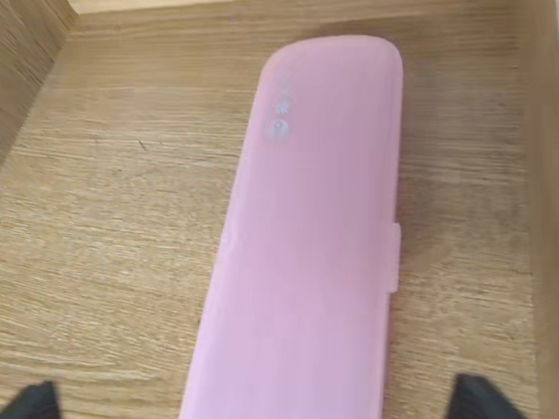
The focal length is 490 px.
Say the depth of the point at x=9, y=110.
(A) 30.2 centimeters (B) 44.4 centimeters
(A) 30.2 centimeters
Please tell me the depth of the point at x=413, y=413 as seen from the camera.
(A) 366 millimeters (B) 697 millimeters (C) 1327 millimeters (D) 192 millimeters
(D) 192 millimeters
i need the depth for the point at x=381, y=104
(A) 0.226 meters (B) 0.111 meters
(A) 0.226 meters
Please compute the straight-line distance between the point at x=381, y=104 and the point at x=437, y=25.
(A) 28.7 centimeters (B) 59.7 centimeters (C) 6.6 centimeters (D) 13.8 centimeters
(C) 6.6 centimeters
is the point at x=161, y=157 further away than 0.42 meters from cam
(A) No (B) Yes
(A) No
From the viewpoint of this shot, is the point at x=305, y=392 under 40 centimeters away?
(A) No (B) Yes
(B) Yes
